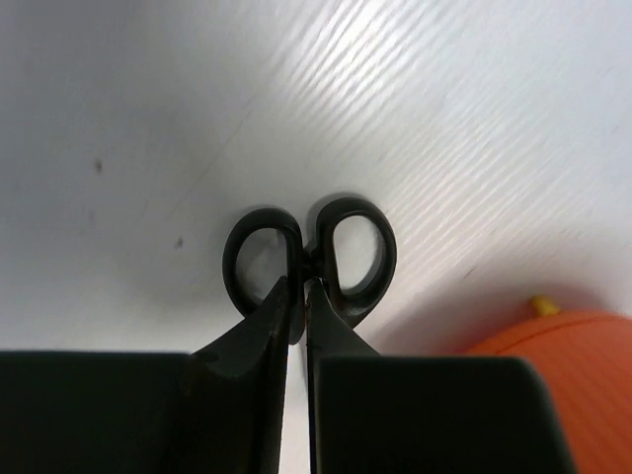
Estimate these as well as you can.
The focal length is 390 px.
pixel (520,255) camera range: 16.9 cm
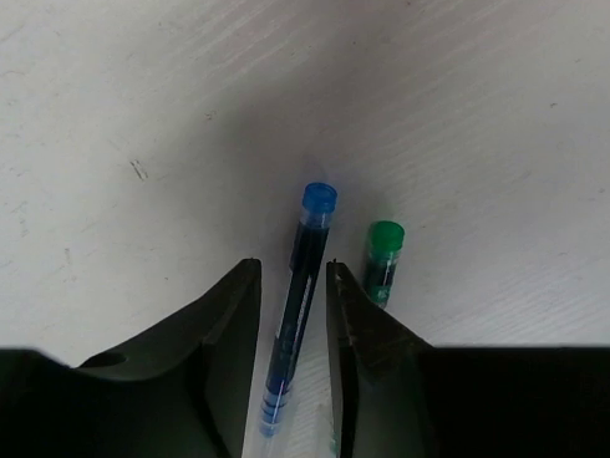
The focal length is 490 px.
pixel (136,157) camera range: 13.4 cm
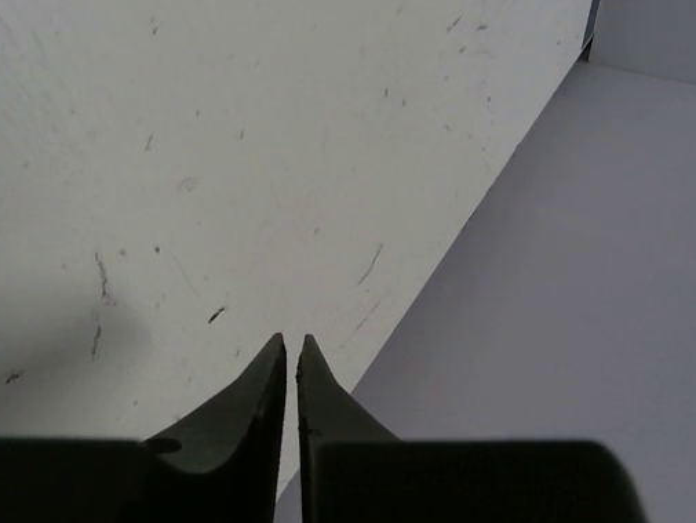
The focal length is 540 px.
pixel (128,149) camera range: 14.5 cm
